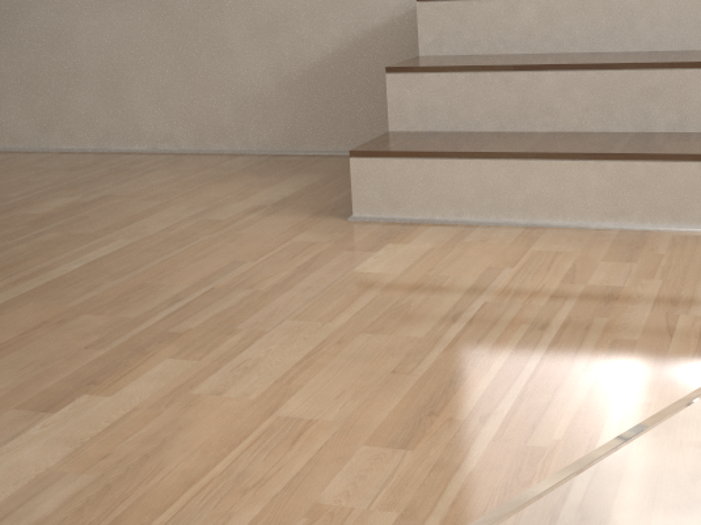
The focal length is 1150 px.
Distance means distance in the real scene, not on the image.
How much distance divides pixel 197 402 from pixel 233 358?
161 mm

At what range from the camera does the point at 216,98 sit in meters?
3.36

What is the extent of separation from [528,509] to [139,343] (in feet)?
3.88

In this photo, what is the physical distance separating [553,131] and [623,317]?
845mm

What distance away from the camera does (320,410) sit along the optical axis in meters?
1.48

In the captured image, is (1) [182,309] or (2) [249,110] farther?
(2) [249,110]

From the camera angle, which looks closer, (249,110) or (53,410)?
(53,410)

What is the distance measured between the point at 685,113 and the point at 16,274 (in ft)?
4.56

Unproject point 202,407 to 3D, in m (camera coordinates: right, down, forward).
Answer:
(-0.19, 0.18, 1.52)

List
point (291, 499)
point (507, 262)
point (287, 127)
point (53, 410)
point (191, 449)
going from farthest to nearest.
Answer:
point (287, 127), point (507, 262), point (53, 410), point (191, 449), point (291, 499)

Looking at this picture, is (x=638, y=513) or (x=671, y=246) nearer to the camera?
(x=638, y=513)

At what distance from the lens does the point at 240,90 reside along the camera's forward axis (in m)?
3.32

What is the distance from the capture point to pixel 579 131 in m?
2.49

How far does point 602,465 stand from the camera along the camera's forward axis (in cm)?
72

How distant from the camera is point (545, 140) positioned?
7.89 ft

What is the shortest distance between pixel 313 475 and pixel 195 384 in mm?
342

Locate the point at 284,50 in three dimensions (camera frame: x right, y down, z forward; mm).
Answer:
(-189, -604, 3238)

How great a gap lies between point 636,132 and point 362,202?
606 millimetres

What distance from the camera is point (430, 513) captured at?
1210 millimetres

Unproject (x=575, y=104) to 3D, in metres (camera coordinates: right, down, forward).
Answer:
(0.49, -0.34, 2.47)

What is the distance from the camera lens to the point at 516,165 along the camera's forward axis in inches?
90.7

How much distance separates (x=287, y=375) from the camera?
1.61 metres

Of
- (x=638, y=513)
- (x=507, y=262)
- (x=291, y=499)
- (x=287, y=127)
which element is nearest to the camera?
(x=638, y=513)
